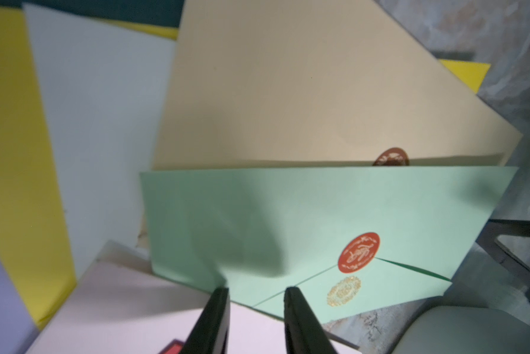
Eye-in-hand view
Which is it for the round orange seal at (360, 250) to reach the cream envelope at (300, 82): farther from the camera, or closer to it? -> Closer.
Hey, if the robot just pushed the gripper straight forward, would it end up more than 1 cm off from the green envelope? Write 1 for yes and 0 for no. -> 1
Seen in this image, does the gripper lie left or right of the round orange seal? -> Left.
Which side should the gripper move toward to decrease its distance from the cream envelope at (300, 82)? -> Right.
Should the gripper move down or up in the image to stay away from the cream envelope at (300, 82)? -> Down.
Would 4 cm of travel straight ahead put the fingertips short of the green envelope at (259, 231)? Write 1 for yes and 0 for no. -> 0
